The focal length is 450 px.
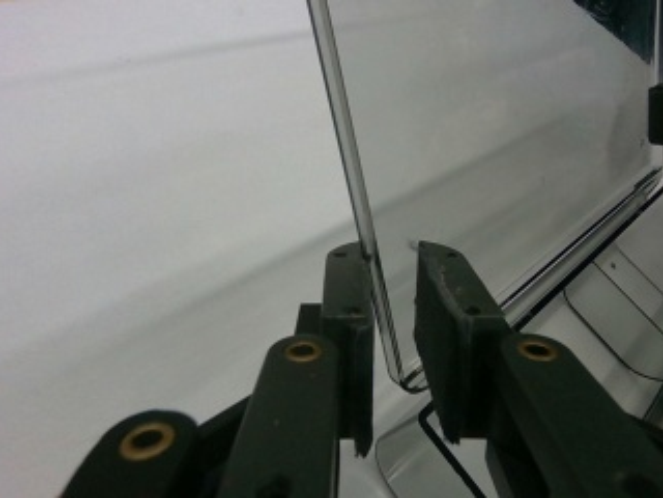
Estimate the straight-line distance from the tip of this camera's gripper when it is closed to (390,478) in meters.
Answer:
0.068

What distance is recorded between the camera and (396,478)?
5.45 inches

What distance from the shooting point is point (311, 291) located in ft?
0.552

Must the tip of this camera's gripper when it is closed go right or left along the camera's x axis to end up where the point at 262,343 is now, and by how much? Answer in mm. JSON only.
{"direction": "left", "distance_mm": 38}

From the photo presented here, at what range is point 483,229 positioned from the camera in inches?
4.91

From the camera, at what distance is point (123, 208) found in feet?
0.541

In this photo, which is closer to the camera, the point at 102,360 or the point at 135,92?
the point at 102,360

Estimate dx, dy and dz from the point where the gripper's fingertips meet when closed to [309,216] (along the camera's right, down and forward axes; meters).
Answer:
(-0.024, -0.021, 0.074)

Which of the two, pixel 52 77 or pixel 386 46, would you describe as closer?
pixel 386 46

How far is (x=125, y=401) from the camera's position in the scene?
0.434ft

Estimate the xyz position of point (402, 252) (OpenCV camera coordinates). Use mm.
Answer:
(16, 1, 101)

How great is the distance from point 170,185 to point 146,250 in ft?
0.098

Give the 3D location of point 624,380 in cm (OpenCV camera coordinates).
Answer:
(12.5, 5.6, 18.5)

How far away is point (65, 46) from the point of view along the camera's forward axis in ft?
0.649

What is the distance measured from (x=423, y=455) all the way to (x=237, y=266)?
0.298 ft

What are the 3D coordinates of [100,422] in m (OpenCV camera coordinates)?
(-0.064, 0.048, 0.128)

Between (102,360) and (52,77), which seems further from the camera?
(52,77)

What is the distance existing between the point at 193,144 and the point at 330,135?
2.50 inches

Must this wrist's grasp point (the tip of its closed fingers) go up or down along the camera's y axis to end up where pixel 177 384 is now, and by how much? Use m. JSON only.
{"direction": "down", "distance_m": 0.033}

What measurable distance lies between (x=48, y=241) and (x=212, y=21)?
5.79 inches

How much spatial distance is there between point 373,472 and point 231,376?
54 millimetres

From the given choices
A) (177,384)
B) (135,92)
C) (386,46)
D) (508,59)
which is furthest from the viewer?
(135,92)

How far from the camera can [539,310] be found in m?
0.190

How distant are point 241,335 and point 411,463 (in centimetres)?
6.9

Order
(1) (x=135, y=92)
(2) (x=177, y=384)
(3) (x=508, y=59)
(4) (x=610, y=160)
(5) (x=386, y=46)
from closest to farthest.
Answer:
(5) (x=386, y=46), (3) (x=508, y=59), (2) (x=177, y=384), (4) (x=610, y=160), (1) (x=135, y=92)

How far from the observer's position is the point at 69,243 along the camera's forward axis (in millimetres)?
152

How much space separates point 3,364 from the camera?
5.06 inches
